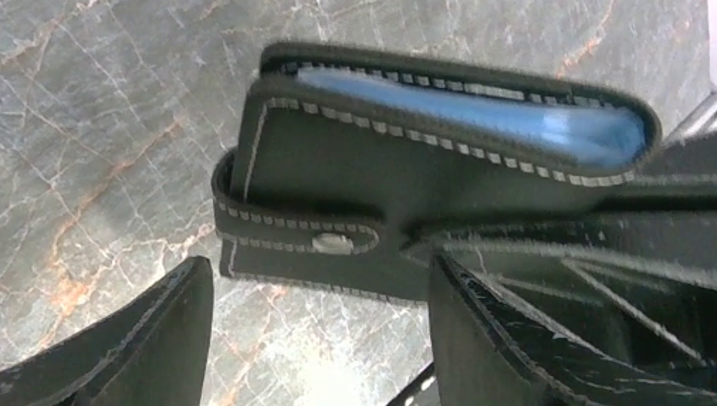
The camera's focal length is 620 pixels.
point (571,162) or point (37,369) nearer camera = point (37,369)
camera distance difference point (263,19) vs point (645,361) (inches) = 2.5
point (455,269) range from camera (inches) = 5.2
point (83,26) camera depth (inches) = 7.3
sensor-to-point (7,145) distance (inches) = 6.9
